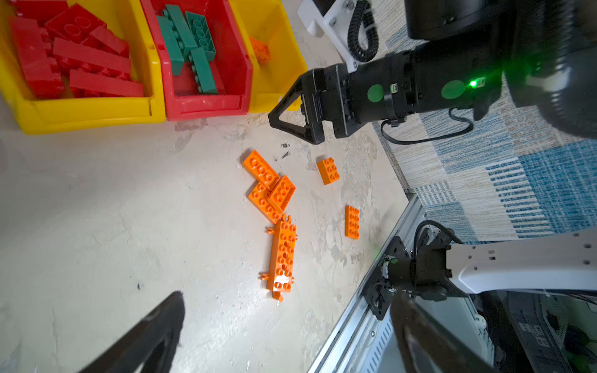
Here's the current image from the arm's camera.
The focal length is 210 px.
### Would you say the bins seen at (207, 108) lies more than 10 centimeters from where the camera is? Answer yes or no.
Yes

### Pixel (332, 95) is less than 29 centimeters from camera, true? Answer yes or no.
Yes

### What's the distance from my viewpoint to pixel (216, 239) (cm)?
About 29.2 centimeters

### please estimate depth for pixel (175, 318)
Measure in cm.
About 8.4 centimeters

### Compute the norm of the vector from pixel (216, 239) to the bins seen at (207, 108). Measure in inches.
About 6.8 inches

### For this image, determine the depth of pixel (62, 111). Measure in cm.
About 20.0 centimeters

